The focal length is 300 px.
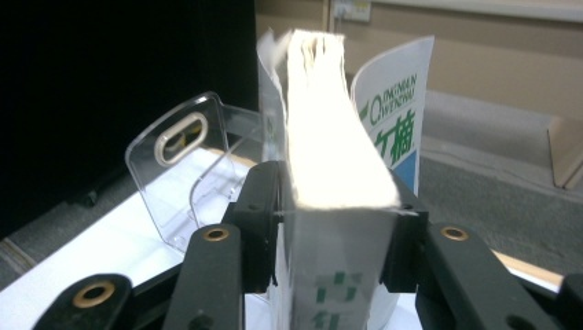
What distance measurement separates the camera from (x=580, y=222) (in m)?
1.20

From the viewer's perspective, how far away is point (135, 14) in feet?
3.69

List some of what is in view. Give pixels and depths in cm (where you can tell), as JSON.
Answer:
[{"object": "book", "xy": [337, 147]}, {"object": "rack", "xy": [180, 160], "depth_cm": 34.4}]

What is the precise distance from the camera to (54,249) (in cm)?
111.2

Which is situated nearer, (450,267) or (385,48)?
(450,267)

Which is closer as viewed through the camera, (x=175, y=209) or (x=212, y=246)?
(x=212, y=246)

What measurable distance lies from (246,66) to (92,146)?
2.375ft

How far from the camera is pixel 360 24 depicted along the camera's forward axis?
136.2 centimetres

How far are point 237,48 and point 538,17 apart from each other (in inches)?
44.62

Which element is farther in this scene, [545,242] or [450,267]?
[545,242]

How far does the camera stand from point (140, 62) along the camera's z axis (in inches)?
48.02

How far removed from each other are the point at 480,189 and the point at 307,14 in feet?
3.82

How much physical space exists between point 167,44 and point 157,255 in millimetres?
1179

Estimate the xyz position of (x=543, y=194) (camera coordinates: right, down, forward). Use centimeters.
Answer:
(114.0, 12.6, 133.1)

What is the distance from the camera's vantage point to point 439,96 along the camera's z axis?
204.7cm

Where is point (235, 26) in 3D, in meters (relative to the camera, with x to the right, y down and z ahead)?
(-0.228, -0.583, 1.240)

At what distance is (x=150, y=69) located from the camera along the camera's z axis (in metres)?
1.26

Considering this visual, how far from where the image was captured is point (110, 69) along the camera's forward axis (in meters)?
1.13
